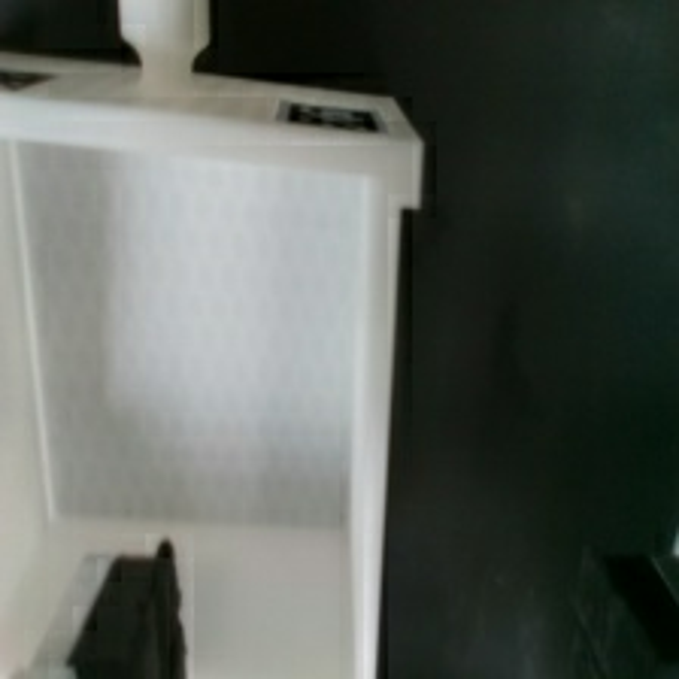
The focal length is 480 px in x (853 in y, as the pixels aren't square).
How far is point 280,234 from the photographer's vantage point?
0.449 feet

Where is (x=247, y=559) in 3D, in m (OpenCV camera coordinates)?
(-0.030, 0.039, 0.149)

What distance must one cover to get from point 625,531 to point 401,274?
0.311 ft

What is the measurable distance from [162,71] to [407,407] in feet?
0.291

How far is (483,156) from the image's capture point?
0.446ft

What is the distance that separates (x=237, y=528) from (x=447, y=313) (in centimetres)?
7.7

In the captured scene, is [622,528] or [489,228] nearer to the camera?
[489,228]

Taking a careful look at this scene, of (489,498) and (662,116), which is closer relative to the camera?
(662,116)

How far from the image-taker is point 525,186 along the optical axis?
0.138 metres

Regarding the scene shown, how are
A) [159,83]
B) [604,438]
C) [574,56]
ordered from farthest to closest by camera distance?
[604,438] > [574,56] > [159,83]

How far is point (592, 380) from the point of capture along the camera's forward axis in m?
0.151

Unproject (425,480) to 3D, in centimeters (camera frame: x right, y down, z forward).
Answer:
(2.7, 2.7, 15.7)

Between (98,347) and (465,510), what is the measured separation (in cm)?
11.8

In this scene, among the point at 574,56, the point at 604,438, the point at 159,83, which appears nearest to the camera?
the point at 159,83

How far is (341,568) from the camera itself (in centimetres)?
15.0

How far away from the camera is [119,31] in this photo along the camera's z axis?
12.4 cm

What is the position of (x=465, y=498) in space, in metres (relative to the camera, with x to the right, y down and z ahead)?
(0.040, 0.031, 0.158)

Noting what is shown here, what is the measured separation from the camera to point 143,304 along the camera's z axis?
139 millimetres

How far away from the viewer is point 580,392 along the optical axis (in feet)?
0.499

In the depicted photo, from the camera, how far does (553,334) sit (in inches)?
5.82

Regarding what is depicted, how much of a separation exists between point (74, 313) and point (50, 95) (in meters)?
0.057

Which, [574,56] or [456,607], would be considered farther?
[456,607]
